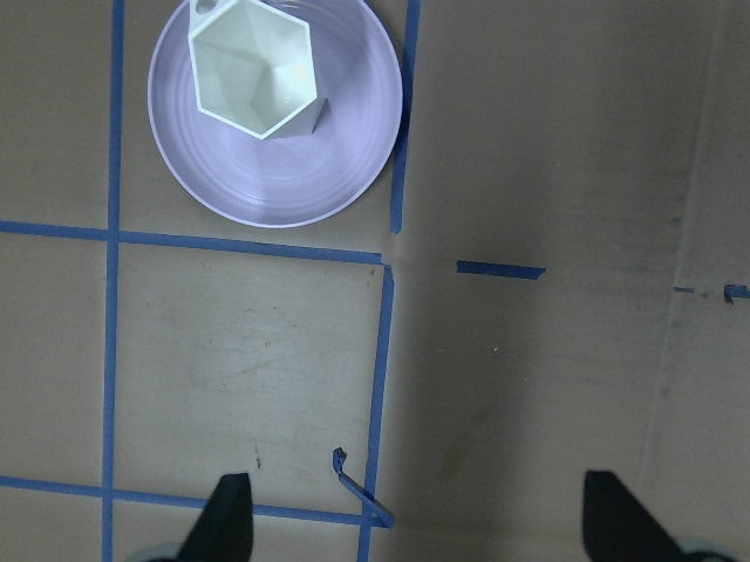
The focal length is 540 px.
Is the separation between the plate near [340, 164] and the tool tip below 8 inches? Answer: no
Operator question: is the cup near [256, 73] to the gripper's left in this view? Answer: yes
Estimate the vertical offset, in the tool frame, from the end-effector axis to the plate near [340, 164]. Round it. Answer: up: 12 centimetres
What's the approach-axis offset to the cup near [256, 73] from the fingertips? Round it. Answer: 29 centimetres
